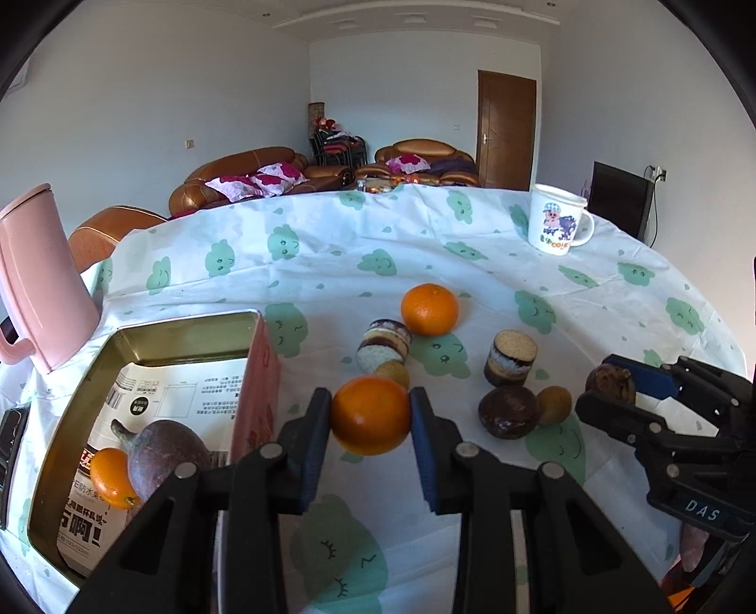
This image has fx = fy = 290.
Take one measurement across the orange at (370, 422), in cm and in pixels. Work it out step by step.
Actual span ≈ 3.2 cm
Opposite edges: (370, 375), (370, 455)
Span in the image = 455 - 375 = 80 px
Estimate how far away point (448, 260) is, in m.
0.33
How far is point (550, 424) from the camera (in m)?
0.16
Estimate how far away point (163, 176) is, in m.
1.85
